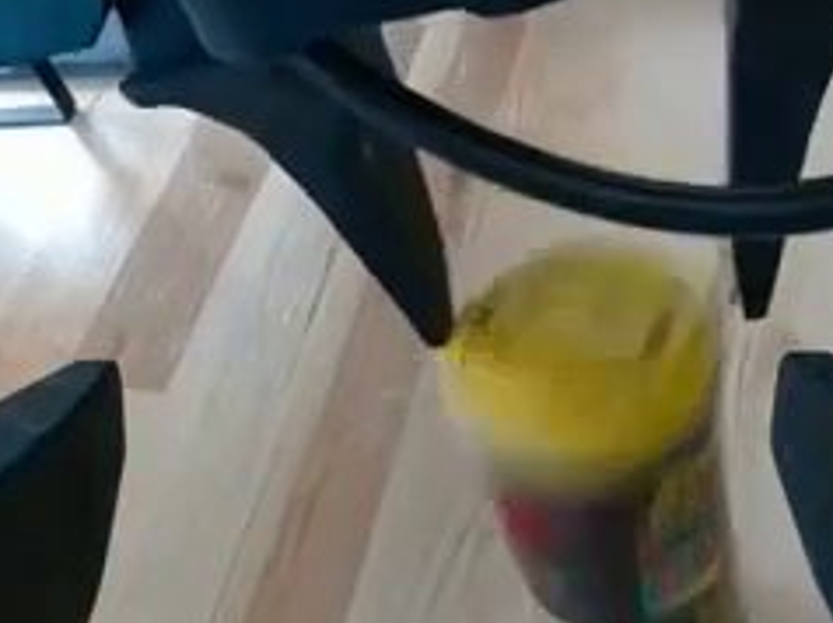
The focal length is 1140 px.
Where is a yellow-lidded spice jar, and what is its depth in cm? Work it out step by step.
Location: (610, 467)
Edge pixels: (486, 492), (723, 471)
Size in the image = √((723 − 486)² + (492 − 471)²) = 238 px
Actual size ≈ 4.3 cm
Depth = focal length × actual size / size in the image = 1140 × 4.3 / 238 = 20.6 cm
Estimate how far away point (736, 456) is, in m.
0.30
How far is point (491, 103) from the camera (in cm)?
43.1
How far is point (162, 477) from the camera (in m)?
0.35
